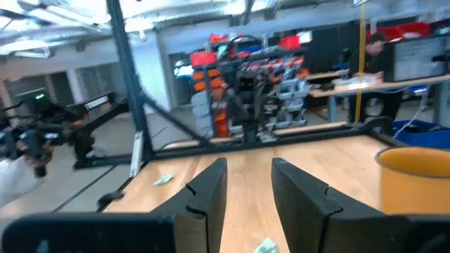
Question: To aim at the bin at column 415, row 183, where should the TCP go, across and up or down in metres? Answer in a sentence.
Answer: Pointing the fingers straight at the bin at column 415, row 183 calls for a shift of 0.238m to the right and 0.117m down.

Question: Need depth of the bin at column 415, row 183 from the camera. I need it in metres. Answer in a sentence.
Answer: In camera coordinates, the bin at column 415, row 183 has a depth of 0.296m.

